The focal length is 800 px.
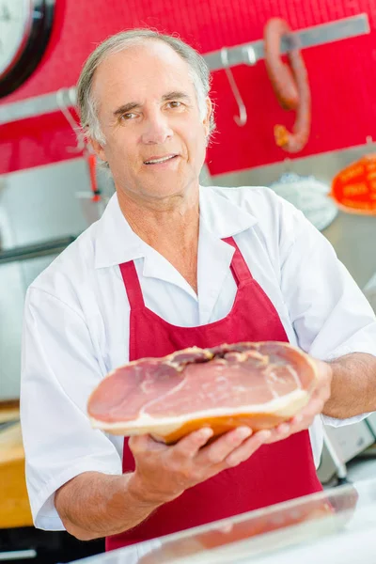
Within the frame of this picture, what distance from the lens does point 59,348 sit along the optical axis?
1562mm

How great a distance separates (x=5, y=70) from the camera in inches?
129

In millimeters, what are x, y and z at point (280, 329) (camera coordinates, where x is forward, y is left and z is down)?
(1651, -191, 98)

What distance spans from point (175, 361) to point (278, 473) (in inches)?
21.1

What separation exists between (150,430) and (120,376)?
0.42ft

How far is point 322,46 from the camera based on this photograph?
9.50 feet

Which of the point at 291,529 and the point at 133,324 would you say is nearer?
the point at 291,529

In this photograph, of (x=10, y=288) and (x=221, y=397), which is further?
(x=10, y=288)

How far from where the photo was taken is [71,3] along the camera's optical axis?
3221mm

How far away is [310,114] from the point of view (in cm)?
293

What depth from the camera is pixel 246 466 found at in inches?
62.2

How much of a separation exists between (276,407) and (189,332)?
1.83 ft

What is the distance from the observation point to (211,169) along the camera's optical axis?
122 inches

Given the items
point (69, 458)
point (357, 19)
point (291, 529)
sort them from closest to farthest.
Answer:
1. point (291, 529)
2. point (69, 458)
3. point (357, 19)

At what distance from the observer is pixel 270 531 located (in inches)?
38.6

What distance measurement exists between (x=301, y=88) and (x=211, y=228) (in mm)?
1262

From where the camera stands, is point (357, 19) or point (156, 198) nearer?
point (156, 198)

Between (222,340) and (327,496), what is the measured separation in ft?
1.81

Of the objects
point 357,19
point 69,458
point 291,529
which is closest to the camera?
point 291,529

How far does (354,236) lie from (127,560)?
2.10 meters

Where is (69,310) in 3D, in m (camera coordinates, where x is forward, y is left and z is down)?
(1.59, 0.24, 0.06)

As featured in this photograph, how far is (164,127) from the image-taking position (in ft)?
5.02

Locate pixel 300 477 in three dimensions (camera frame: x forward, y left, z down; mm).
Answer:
(1619, -227, 394)
